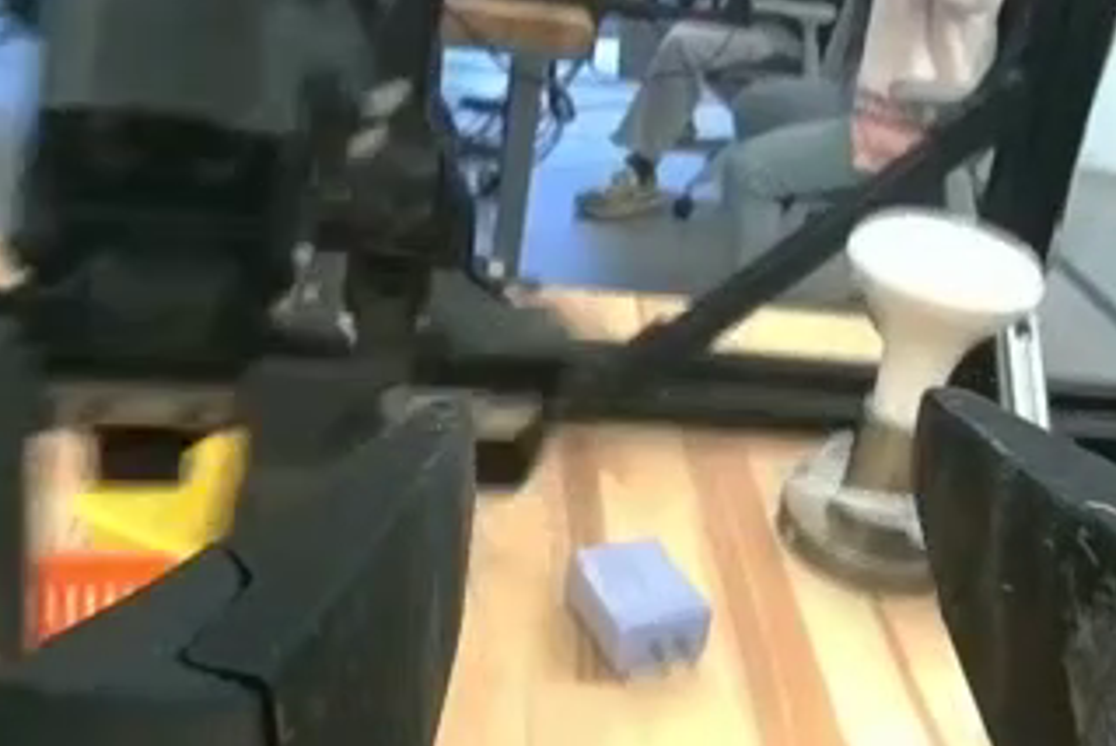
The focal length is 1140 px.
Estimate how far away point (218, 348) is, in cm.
23.5
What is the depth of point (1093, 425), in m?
0.72
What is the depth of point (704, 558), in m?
0.57
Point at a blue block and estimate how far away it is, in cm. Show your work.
Position in the image: (641, 611)
Endpoints: (595, 548), (681, 663)
Size in the image = sqrt((681 - 595)**2 + (663 - 548)**2) = 144 px
Physical size ~ 6.2 cm
Distance = focal length * physical size / size in the image = 1140 * 6.2 / 144 = 49.1 cm
